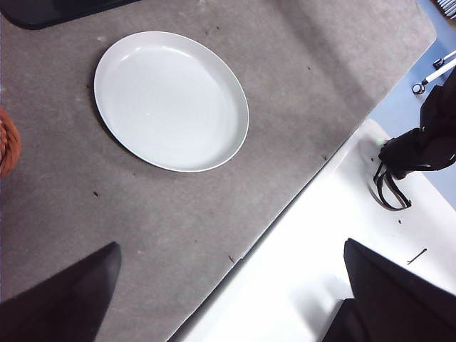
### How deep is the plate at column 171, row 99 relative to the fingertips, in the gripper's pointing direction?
The plate at column 171, row 99: 29.6cm.

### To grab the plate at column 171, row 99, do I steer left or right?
I'd say left.

